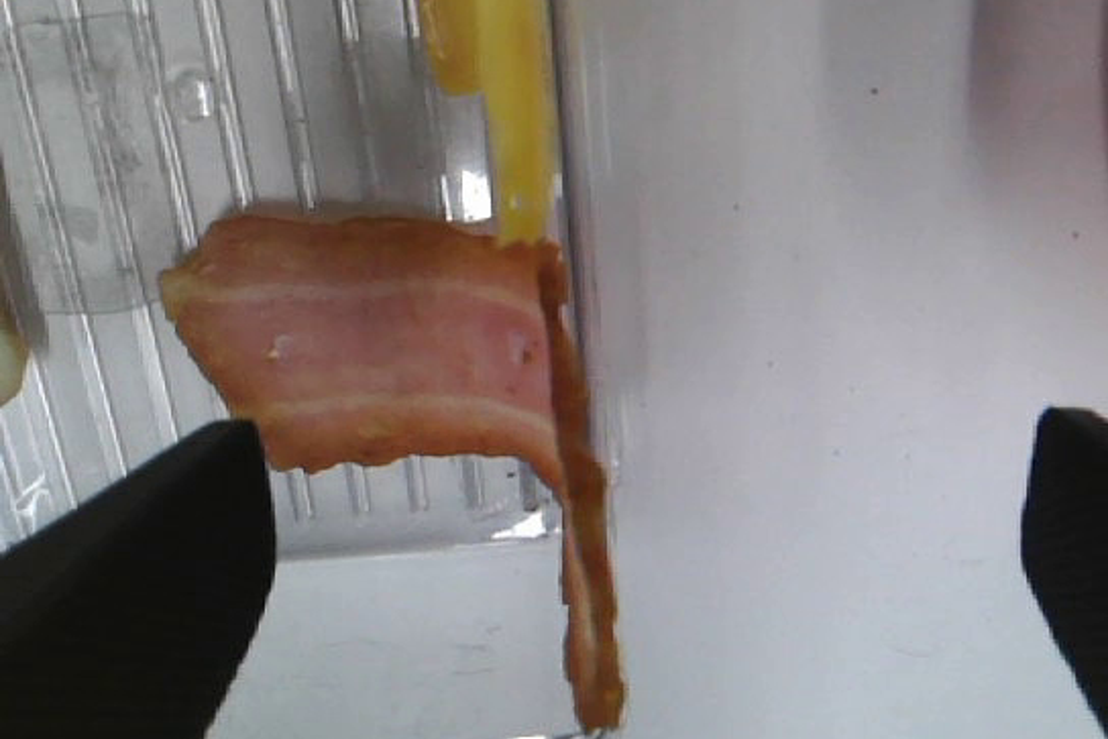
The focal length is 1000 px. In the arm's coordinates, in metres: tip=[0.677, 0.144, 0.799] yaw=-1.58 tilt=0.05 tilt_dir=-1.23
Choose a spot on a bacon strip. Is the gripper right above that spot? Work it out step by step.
Bacon strip: at (373, 338)
Going straight down, the gripper lands at: (625, 267)
Gap right in the picture: about -0.045 m
Gap up in the picture: about -0.011 m
Picture right, in the arm's axes = (cos(yaw), sin(yaw)) = (cos(-1.58), sin(-1.58)) = (-0.009, -1.000)
Picture up, in the arm's axes = (-sin(yaw), cos(yaw)) = (1.000, -0.009)
Move = gap right * picture right + gap up * picture up = -0.045 * (-0.009, -1.000) + (-0.011) * (1.000, -0.009) = (-0.011, 0.045) m
Goal = tip + move = (0.677, 0.144) + (-0.011, 0.045) = (0.666, 0.189) m
Distance to move = sqrt((-0.011)^2 + 0.045^2) = 0.046 m
Lined up (within 0.02 m)? 0.046 >= 0.02, so no
